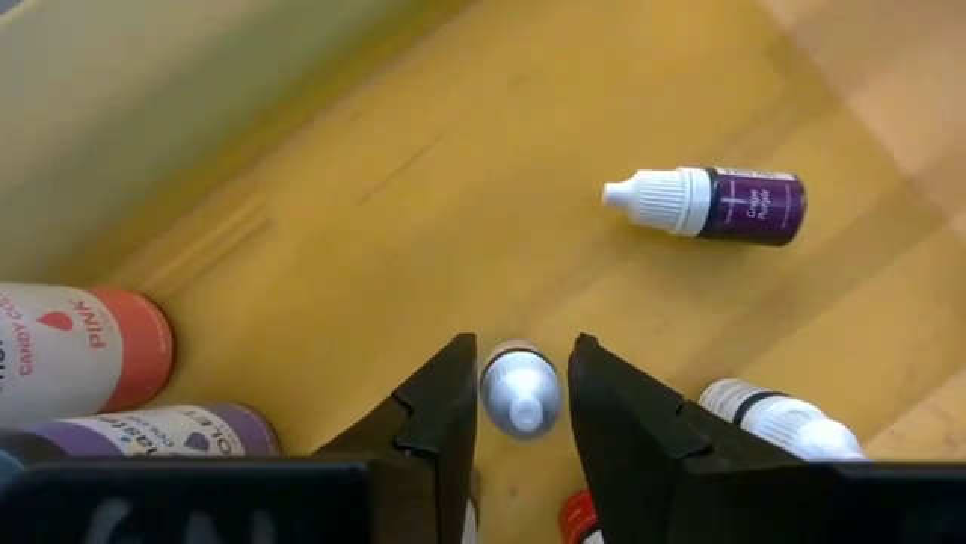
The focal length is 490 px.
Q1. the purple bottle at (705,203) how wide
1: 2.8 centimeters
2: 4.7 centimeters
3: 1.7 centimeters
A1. 3: 1.7 centimeters

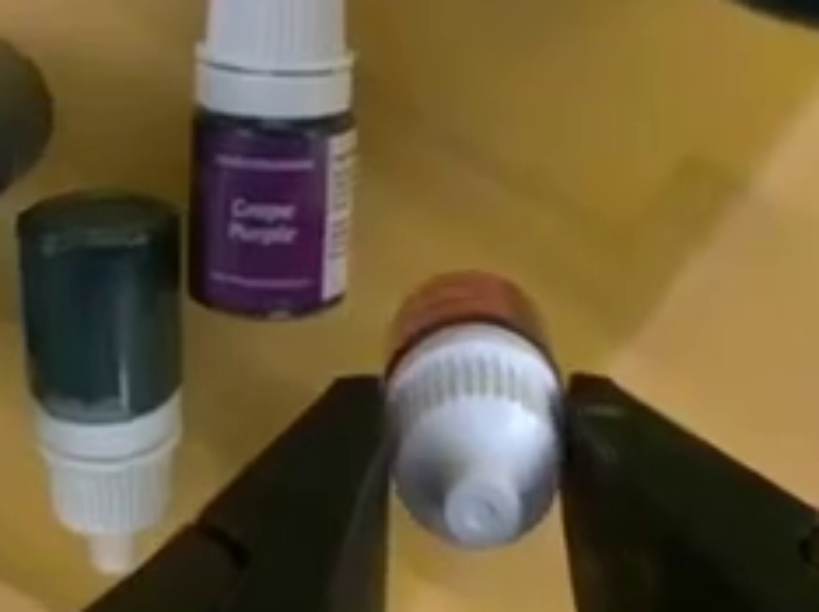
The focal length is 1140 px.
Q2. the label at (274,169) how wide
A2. 1.8 centimeters

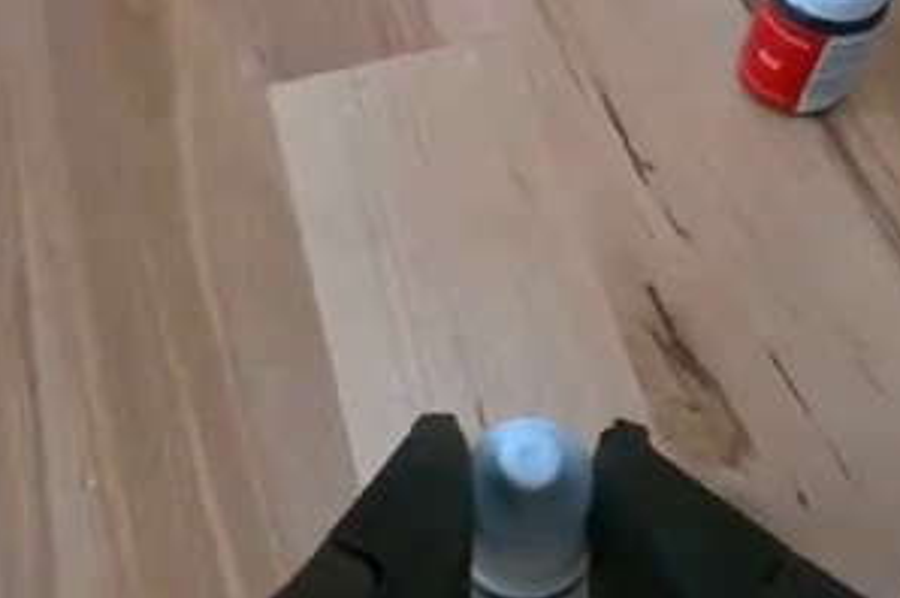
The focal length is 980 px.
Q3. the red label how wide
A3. 1.2 centimeters

